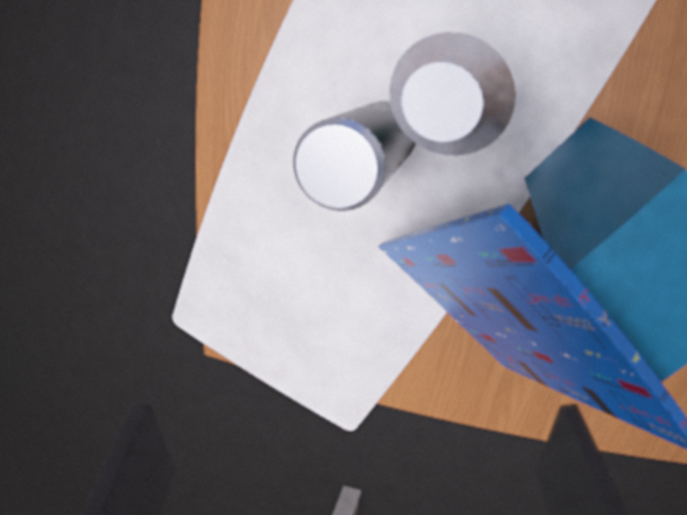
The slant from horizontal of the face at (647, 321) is 0°.
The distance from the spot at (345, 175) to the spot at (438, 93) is 3.6 inches.
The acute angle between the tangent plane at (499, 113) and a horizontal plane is 64°.
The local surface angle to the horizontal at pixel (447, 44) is 64°.
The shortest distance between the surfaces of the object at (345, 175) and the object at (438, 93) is 0.6 inches.
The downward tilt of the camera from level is 62°.
